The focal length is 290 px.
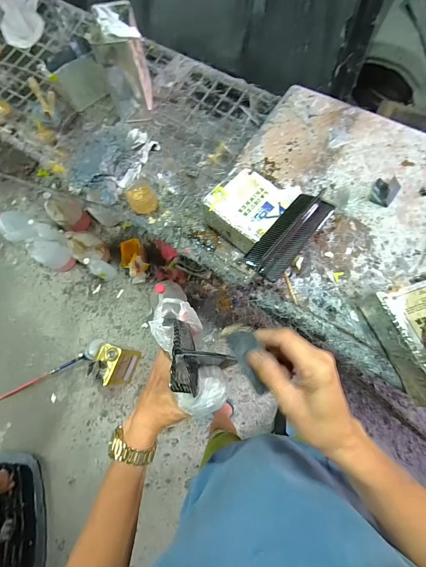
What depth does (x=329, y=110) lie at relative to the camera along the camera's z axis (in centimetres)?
88.2

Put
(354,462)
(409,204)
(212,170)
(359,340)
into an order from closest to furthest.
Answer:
(354,462), (359,340), (409,204), (212,170)

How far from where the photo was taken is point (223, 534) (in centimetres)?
30.6

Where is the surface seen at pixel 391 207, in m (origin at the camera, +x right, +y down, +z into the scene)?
(0.466, -0.199, 0.752)

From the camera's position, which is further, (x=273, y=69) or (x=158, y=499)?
(x=273, y=69)

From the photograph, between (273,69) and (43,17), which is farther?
(273,69)

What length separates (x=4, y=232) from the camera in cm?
147.5

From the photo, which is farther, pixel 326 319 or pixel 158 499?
pixel 158 499

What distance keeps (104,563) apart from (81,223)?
155.2 centimetres

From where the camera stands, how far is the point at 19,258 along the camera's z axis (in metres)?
1.669

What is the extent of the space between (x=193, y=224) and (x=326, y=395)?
0.638 m

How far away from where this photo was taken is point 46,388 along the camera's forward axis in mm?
1427

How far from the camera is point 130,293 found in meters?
1.539

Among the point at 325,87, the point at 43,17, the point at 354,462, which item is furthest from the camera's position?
the point at 325,87

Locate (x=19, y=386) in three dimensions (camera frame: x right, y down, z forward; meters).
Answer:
(-0.996, 0.529, 1.475)

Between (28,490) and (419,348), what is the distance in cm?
161.7

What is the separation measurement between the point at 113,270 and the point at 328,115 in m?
1.228

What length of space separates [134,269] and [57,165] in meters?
0.553

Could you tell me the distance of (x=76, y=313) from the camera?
154.4 centimetres

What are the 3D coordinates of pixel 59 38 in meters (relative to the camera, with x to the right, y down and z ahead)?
(-0.588, -0.942, 1.104)

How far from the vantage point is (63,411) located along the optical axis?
4.573ft

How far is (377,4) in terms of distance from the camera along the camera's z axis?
1125 mm

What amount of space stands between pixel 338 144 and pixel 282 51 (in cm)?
93.7
